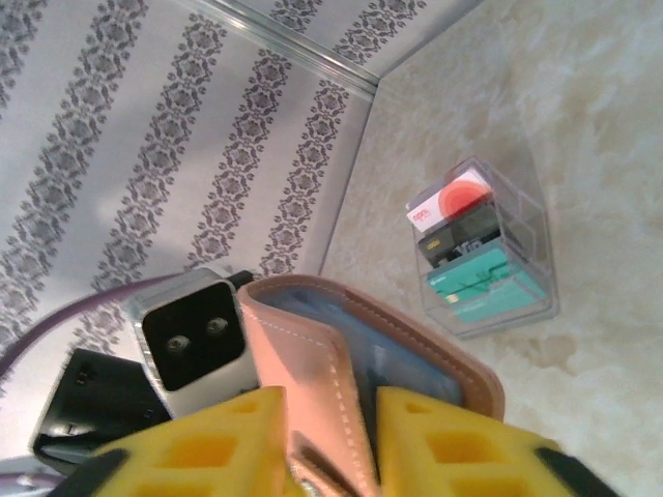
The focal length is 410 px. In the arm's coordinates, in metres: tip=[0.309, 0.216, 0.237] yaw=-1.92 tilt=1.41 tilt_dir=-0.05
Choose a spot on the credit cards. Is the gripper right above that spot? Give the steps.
Credit cards: pixel (480, 253)
Where the gripper would land: (334, 406)
Gap right in the picture ≈ -0.064 m (measured in the arm's xy plane; from this camera angle, the point appears right of the landing spot)
Gap up in the picture ≈ 0.183 m
Picture right, in the arm's axes = (cos(yaw), sin(yaw)) = (cos(-1.92), sin(-1.92)) = (-0.342, -0.940)
Picture up, in the arm's axes = (-sin(yaw), cos(yaw)) = (0.940, -0.342)
Move = gap right * picture right + gap up * picture up = -0.064 * (-0.342, -0.940) + 0.183 * (0.940, -0.342) = (0.194, -0.002) m
Target = tip + move = (0.309, 0.216) + (0.194, -0.002) = (0.503, 0.214) m
Length of the move = sqrt(0.194^2 + (-0.002)^2) = 0.194 m
Lined up (within 0.02 m)? 0.194 >= 0.02, so no
